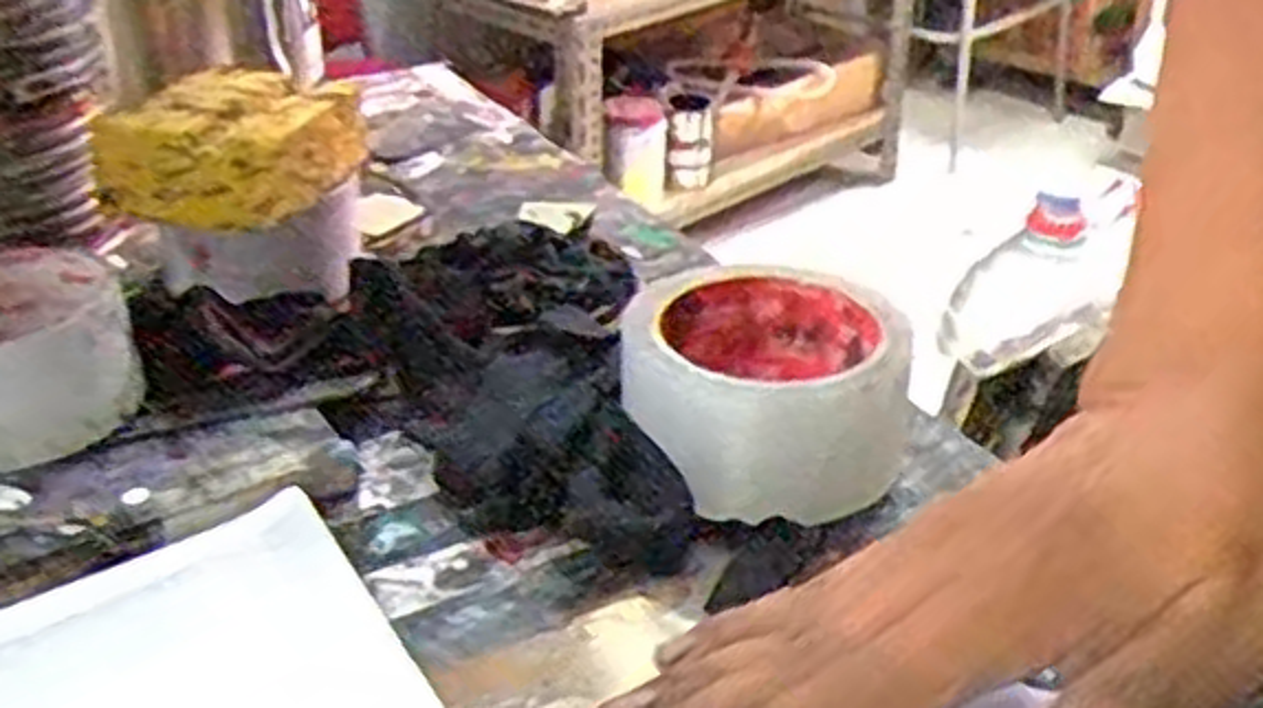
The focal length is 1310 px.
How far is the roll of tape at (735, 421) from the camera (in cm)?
45.4
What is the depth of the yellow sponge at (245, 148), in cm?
49.5
